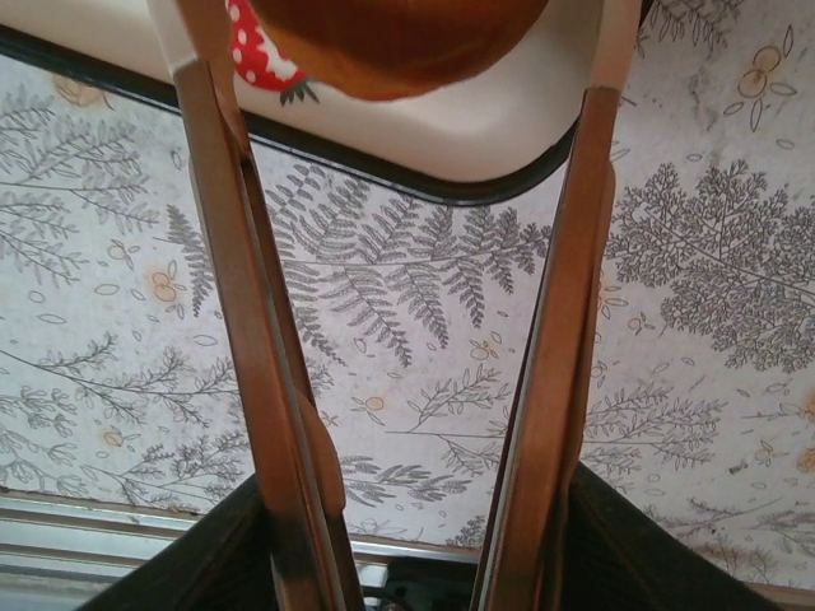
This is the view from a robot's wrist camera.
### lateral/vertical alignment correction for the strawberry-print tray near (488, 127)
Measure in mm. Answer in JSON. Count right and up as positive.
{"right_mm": 25, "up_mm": 51}

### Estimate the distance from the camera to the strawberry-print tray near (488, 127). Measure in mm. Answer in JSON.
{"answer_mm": 172}

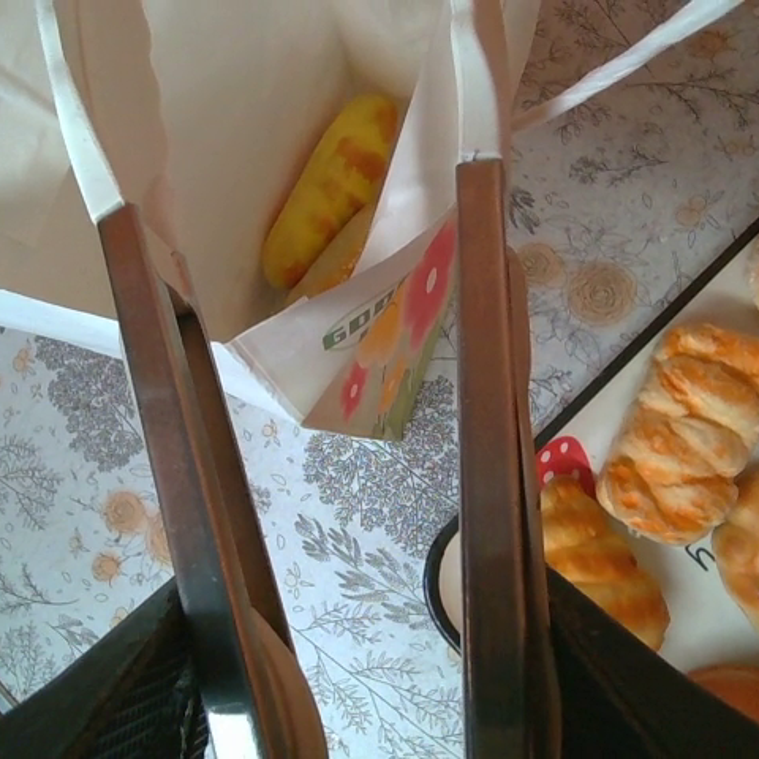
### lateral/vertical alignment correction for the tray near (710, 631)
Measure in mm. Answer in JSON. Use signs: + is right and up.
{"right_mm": 185, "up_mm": -185}

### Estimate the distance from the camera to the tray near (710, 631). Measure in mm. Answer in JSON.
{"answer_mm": 316}

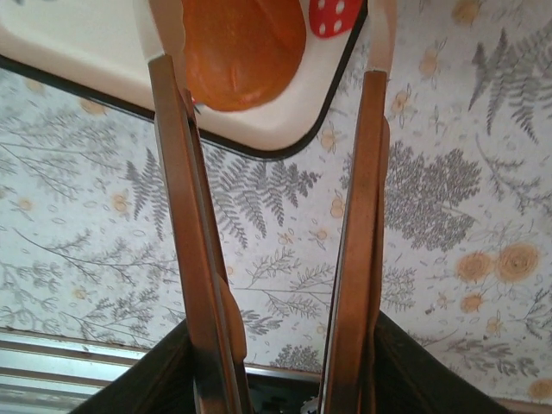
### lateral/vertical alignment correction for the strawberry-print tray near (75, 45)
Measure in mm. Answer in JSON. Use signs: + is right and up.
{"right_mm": -147, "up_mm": 70}

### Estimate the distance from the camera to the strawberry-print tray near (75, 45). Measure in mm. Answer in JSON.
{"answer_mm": 238}

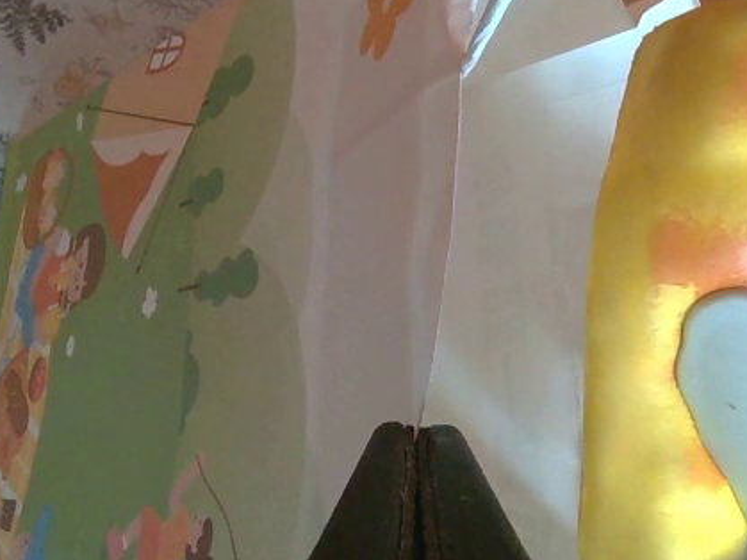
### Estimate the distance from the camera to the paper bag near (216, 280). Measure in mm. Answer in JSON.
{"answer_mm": 175}

